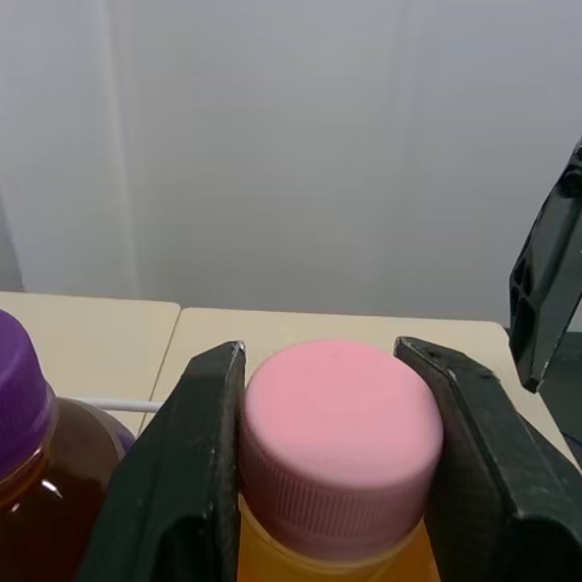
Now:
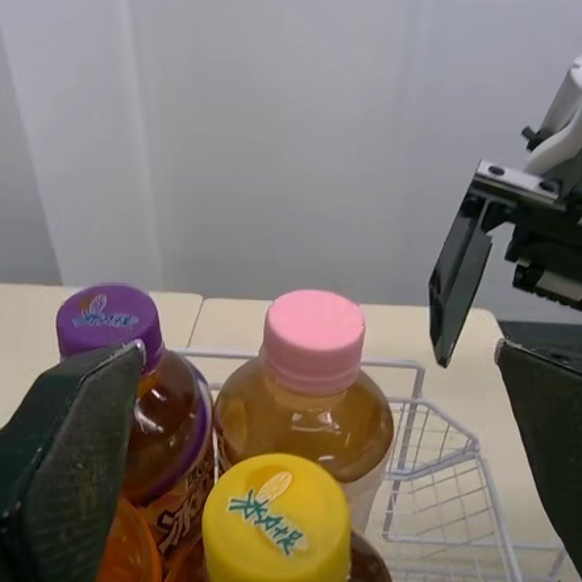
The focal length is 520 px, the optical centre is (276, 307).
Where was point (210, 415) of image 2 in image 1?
moved
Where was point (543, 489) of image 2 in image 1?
on the gripper
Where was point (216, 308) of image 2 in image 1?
[193, 320]
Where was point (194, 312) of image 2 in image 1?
[170, 323]
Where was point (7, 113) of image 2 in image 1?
out of view
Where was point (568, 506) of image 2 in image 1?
on the gripper
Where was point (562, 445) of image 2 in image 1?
on the gripper
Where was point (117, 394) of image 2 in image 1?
on the gripper
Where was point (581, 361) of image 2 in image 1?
on the gripper
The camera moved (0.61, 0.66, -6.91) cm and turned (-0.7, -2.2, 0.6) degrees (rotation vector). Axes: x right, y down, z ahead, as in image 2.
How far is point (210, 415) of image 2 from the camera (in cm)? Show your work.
In image 1: it moved, so can't triangulate
Depth by eye ≈ 16.9 cm
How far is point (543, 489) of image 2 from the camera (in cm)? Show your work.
In image 1: it moves with the camera, so can't triangulate
Depth by eye ≈ 8.6 cm
